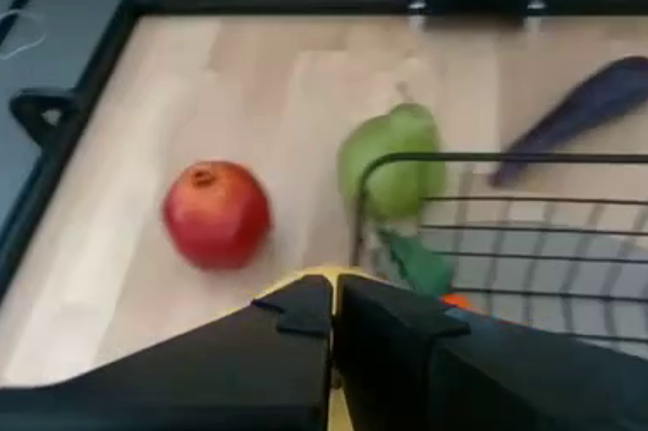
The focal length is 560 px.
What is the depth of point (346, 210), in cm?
44.2
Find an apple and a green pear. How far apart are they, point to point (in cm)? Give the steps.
Apple: at (217, 218), depth: about 37.3 cm
Green pear: at (401, 133), depth: about 36.9 cm
Offset across the image: about 13.5 cm
Depth offset = 37.3 - 36.9 = 0.4 cm
Total distance = sqrt(offset across the image^2 + depth offset^2) = sqrt(13.5^2 + 0.4^2) = 13.5 cm
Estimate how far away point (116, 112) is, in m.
0.549
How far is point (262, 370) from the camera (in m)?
0.055
